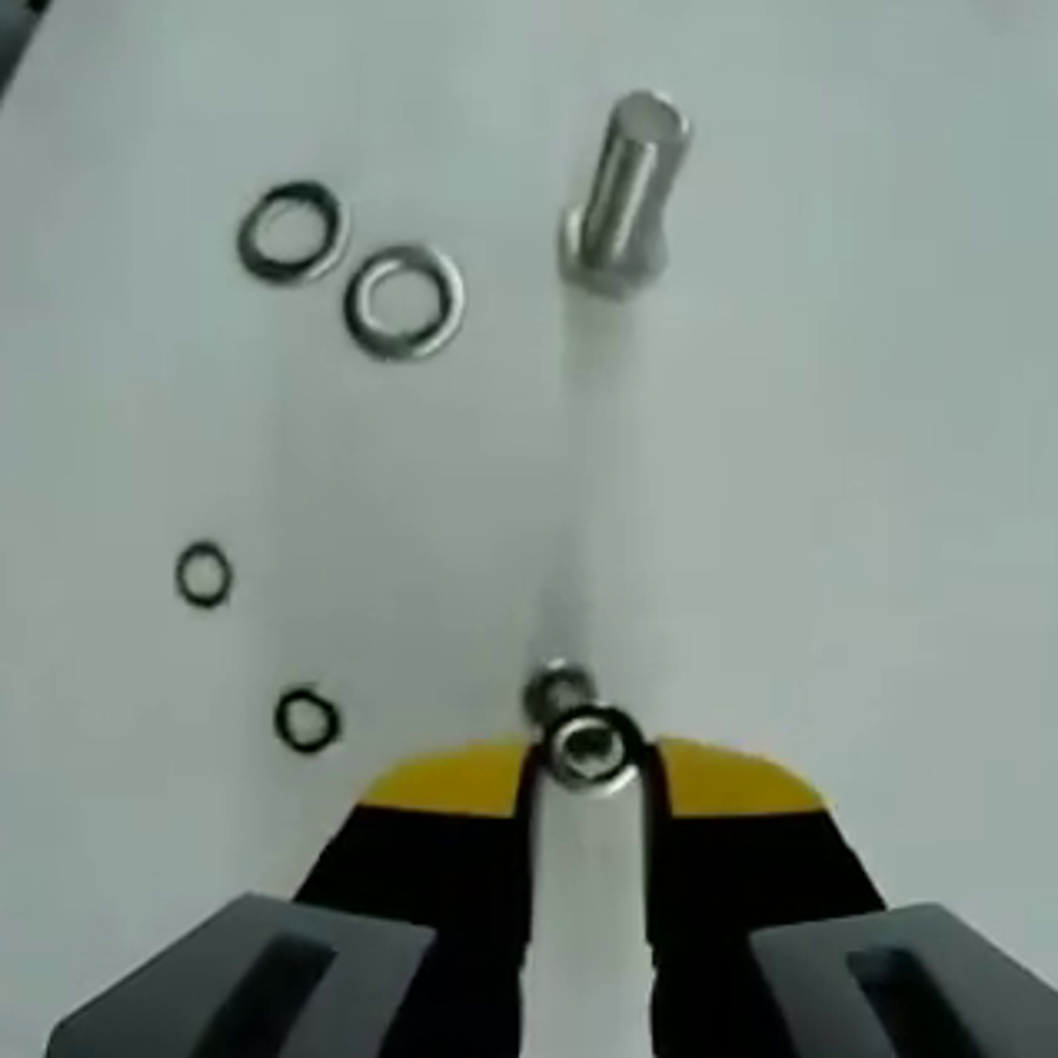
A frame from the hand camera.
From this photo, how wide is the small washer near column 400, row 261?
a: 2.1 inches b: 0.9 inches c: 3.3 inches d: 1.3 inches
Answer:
d
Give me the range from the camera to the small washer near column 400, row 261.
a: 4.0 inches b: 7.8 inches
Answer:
b
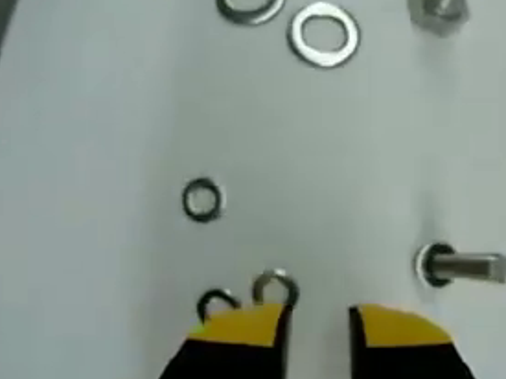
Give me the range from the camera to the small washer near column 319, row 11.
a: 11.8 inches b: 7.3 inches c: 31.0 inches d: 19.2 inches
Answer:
b
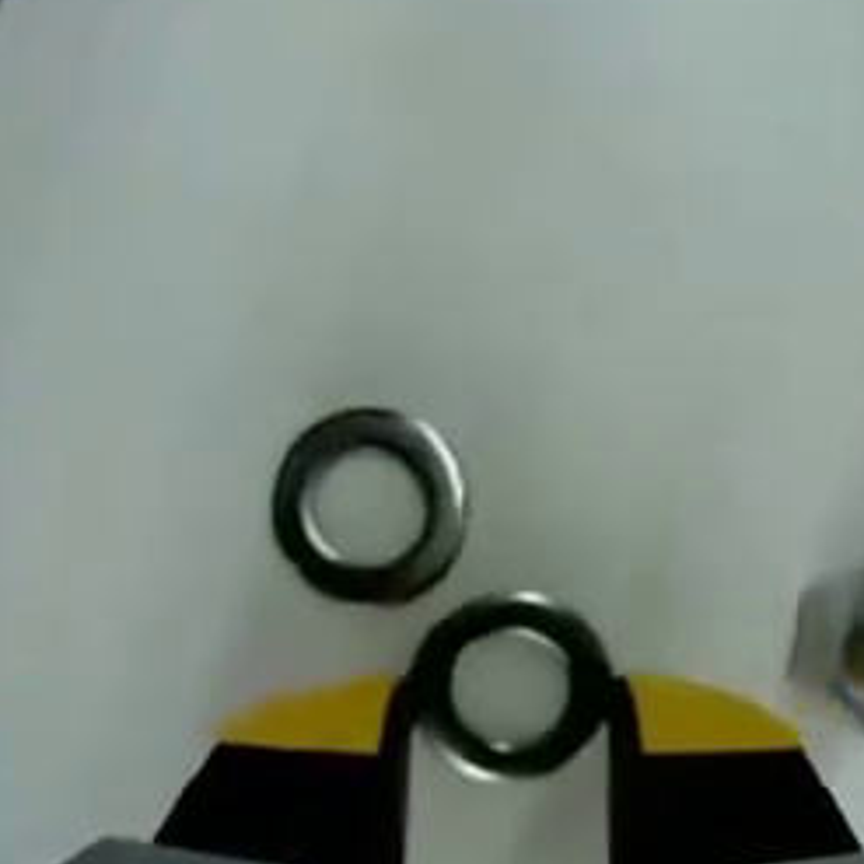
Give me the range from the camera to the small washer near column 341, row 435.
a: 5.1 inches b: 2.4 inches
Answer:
a
